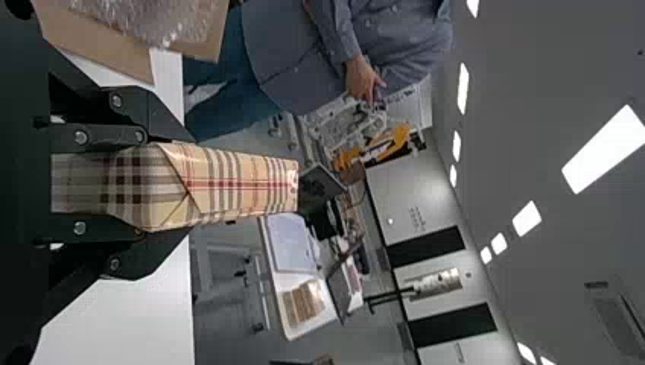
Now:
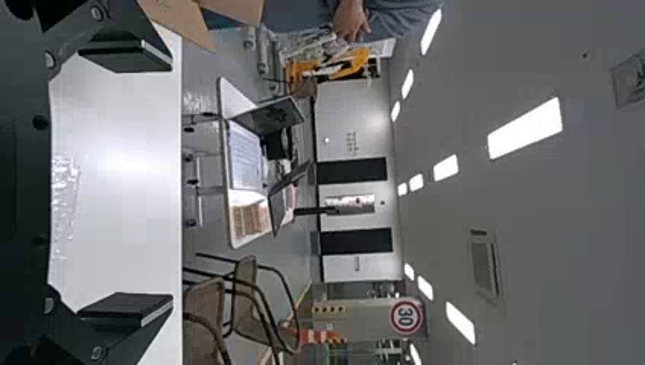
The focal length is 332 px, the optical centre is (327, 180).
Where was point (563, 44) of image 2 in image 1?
[609, 52]
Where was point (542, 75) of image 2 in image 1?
[598, 89]
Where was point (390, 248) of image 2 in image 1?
[493, 327]
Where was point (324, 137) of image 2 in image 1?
[387, 219]
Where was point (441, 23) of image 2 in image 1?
[471, 80]
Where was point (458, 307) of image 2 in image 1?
out of view
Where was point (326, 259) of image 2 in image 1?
[422, 353]
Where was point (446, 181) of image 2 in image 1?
[530, 234]
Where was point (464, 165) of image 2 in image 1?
[548, 206]
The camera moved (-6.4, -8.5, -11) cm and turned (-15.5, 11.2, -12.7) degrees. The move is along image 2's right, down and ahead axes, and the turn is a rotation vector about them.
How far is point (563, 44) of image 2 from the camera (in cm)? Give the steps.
Same point in image 1: (609, 52)
Lens distortion: small
Without the rotation = (609, 52) rotated by (15.5, -11.2, 12.7) degrees = (565, 25)
Parallax in y = 25 - 44 = -19 px
Pixels from centre = 25 - 180 = -155 px
Depth = (focal length * move down - pixels from centre * move ahead) / parallax = (332 * (-8.5) - (-155) * (-11)) / (-19) = (-2822 - 1705) / (-19) = -4527 / (-19) = 238.3 cm
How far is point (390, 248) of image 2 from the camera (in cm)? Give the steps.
Same point in image 1: (493, 327)
Lens distortion: small
Without the rotation = (493, 327) rotated by (15.5, -11.2, 12.7) degrees = (387, 245)
Parallax in x = 387 - 390 = -3 px, too small to triangulate
Depth by eye: about 966.5 cm
